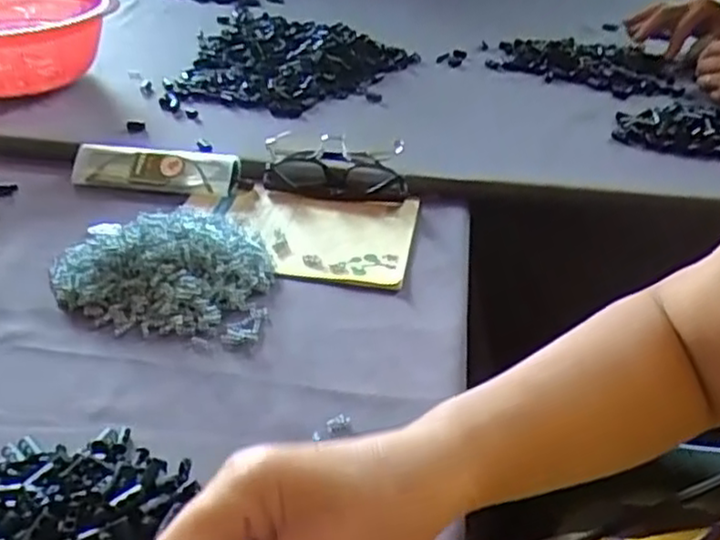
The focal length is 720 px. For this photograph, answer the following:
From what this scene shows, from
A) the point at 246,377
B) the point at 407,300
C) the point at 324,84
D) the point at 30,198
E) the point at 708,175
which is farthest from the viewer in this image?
the point at 324,84

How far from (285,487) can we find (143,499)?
0.497 feet

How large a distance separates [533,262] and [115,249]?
1.322 ft

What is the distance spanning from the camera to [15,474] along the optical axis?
15.74 inches

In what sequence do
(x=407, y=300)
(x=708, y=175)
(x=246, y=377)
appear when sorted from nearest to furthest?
(x=246, y=377), (x=407, y=300), (x=708, y=175)

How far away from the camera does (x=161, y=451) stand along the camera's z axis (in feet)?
1.390

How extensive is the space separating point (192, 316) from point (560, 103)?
0.558 metres

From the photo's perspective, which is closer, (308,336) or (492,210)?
(308,336)

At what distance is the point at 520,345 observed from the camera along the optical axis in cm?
76.5

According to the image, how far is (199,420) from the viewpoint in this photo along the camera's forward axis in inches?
17.42

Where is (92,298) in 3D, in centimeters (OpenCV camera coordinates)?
(-19.7, 2.1, 52.9)

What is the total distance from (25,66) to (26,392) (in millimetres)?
546

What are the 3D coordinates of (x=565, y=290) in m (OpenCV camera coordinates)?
(0.215, 0.021, 0.753)

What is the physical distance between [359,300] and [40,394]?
23.1 centimetres

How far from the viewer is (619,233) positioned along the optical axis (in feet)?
2.437

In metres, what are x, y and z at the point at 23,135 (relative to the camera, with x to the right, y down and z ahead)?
(-0.353, -0.141, 0.752)

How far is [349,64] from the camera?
88.5 centimetres

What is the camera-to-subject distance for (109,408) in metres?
0.448

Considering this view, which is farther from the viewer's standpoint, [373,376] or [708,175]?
[708,175]

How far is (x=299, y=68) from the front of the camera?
0.877 meters

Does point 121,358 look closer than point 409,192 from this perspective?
Yes

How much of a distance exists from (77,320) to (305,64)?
485 millimetres

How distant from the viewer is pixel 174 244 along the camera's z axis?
0.549 m
